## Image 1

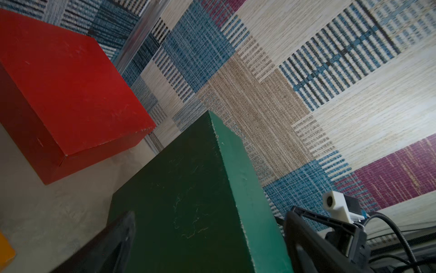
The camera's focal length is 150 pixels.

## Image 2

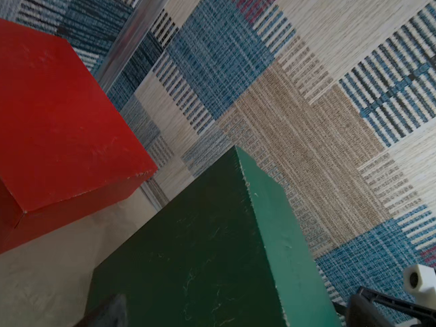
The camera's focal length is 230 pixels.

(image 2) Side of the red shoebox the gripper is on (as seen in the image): right
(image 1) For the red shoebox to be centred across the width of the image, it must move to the right.
